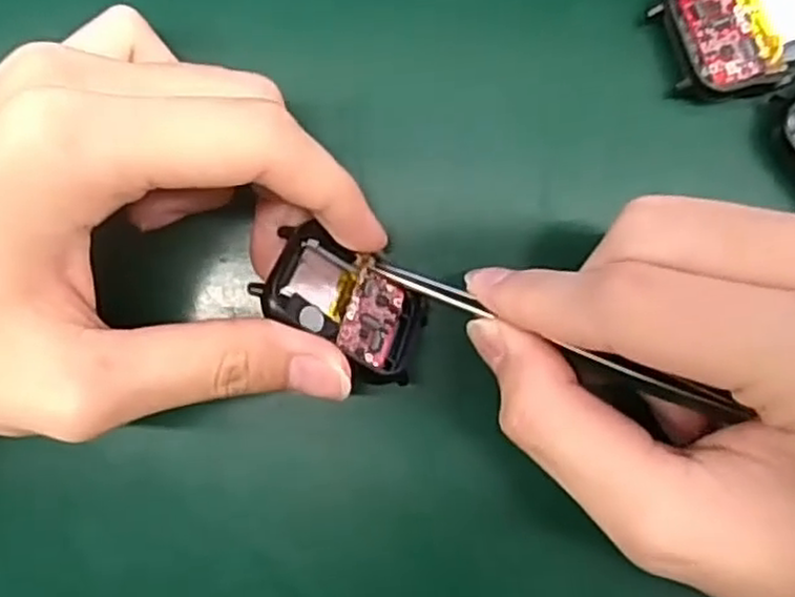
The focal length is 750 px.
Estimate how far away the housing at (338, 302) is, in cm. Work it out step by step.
Edge pixels: (276, 258), (415, 353)
Actual size ≈ 4.7 cm
Size in the image = √((415 − 276)² + (353 − 258)²) = 168 px
Distance from the camera = focal length × actual size / size in the image = 750 × 4.7 / 168 = 21.0 cm
